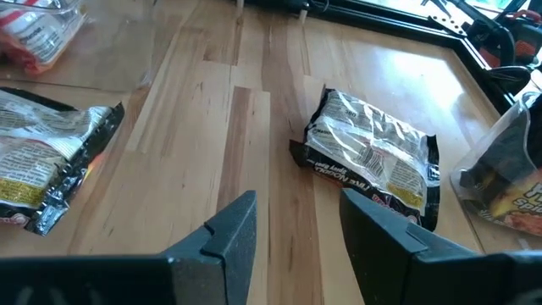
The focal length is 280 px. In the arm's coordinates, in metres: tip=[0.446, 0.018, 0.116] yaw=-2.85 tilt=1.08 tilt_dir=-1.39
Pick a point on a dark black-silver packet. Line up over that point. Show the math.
Dark black-silver packet: pixel (370, 158)
Going straight down, the gripper lands at: (255, 284)
Offset right in the image ≈ 0.095 m
Offset up in the image ≈ 0.105 m
Image right, in the arm's axes = (cos(yaw), sin(yaw)) = (cos(-2.85), sin(-2.85)) = (-0.958, -0.287)
Image up, in the arm's axes = (-sin(yaw), cos(yaw)) = (0.287, -0.958)
Move = offset right × image right + offset up × image up = 0.095 × (-0.958, -0.287) + 0.105 × (0.287, -0.958) = (-0.061, -0.128) m
New position = tip + move = (0.446, 0.018) + (-0.061, -0.128) = (0.385, -0.110) m
Distance to move = √((-0.061)² + (-0.128)²) = 0.142 m
Lined up to begin with (within 0.02 m)? 0.142 ≥ 0.02, so no
